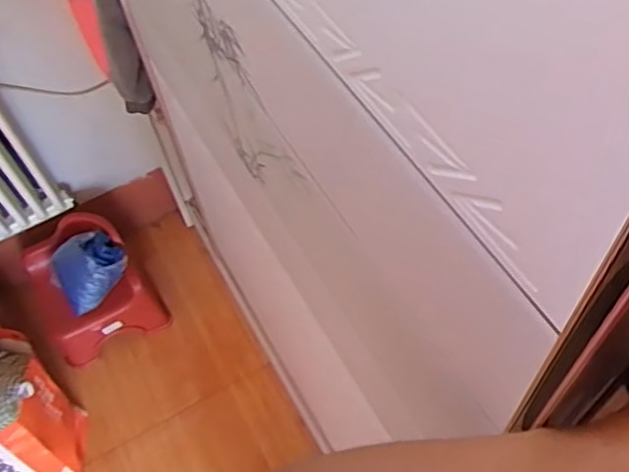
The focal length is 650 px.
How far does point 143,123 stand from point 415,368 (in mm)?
1205

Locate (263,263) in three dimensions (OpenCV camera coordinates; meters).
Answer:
(-0.129, 0.070, 1.638)

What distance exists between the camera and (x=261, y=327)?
168.4 centimetres

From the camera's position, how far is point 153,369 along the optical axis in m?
1.67

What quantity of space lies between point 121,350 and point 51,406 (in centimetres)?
25.5

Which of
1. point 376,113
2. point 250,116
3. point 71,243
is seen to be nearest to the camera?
point 376,113

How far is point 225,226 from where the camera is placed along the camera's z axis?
1.59 m

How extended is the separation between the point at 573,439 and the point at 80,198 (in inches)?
66.35

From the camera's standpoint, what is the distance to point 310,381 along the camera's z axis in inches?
67.27

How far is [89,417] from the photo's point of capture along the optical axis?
1.59 metres

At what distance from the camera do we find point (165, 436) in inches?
63.71

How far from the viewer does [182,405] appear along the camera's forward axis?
1625 mm

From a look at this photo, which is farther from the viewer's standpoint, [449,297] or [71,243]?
[71,243]

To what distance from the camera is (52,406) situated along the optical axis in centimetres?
145.7

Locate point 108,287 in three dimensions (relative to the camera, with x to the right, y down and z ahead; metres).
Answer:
(-0.515, 0.130, 1.627)

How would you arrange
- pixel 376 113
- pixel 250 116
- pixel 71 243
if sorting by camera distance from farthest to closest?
pixel 71 243, pixel 250 116, pixel 376 113

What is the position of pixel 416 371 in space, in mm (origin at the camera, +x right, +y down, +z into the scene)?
(117, 155, 745)

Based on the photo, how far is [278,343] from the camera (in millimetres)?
1667

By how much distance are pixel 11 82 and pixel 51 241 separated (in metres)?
0.45

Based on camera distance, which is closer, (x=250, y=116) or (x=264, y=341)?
(x=250, y=116)

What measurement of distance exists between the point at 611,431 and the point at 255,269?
137.3 cm

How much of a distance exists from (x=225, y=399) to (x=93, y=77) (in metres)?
0.86

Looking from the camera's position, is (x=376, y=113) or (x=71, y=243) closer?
(x=376, y=113)
